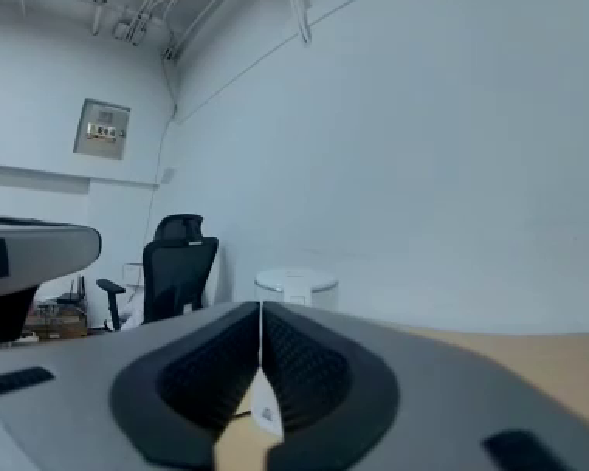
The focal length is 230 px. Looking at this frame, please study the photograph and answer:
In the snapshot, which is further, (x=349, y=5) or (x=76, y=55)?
(x=76, y=55)

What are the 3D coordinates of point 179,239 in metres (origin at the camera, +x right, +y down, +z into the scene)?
(-0.531, 0.031, 1.014)

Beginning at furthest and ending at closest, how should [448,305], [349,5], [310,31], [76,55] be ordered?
[76,55] > [310,31] > [349,5] > [448,305]

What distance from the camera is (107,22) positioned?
1.16 m

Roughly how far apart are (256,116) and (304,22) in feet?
1.82

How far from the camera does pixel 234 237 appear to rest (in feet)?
4.12

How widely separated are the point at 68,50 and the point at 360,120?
243.6 centimetres

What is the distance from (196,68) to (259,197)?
151.2 cm

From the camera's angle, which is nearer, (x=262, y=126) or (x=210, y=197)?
(x=262, y=126)

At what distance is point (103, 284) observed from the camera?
96.7cm

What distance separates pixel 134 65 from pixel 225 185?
167.5cm

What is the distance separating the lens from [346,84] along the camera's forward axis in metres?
0.79

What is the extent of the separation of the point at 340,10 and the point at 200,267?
1435 millimetres

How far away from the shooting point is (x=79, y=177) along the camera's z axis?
1.36m

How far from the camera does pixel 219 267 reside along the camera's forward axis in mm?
1357

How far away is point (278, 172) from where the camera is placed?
103.8 centimetres

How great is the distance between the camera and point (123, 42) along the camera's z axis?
54.74 inches

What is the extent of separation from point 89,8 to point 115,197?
177.2cm

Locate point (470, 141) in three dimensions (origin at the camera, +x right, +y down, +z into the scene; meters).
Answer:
(0.507, -0.241, 0.561)

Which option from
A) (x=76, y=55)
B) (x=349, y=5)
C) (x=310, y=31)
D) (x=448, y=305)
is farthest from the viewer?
(x=76, y=55)

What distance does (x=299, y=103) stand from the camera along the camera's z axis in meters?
0.94

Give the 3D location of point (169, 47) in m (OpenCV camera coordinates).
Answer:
(-1.217, -1.849, 1.657)

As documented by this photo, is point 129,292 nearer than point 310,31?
No
